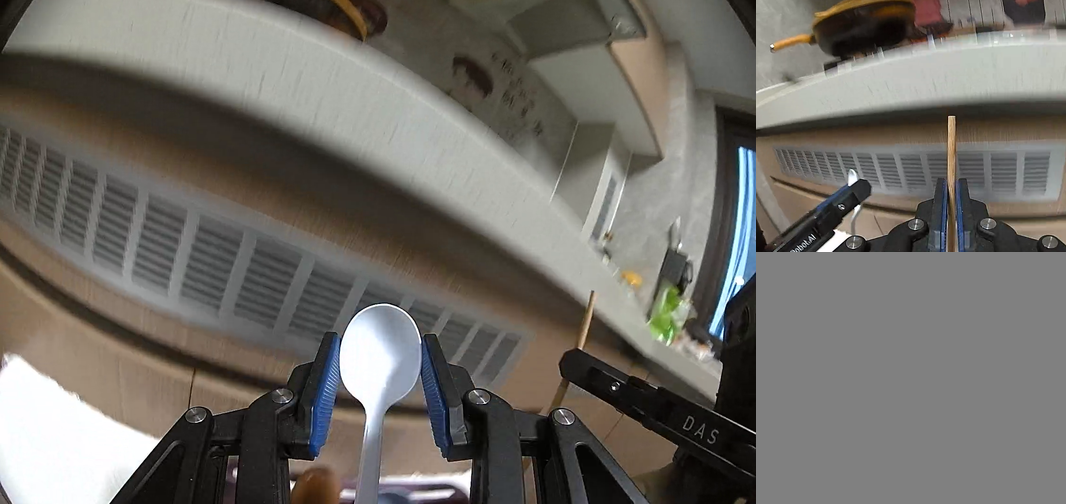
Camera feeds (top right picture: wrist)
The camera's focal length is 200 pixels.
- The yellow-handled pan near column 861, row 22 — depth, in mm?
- 417 millimetres
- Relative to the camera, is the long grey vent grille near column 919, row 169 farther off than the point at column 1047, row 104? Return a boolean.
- true
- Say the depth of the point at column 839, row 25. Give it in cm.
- 41.8 centimetres
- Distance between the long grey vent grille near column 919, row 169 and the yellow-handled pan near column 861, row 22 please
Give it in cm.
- 36.4 centimetres
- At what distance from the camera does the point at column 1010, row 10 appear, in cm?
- 57.7 centimetres
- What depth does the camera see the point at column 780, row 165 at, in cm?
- 45.2 centimetres
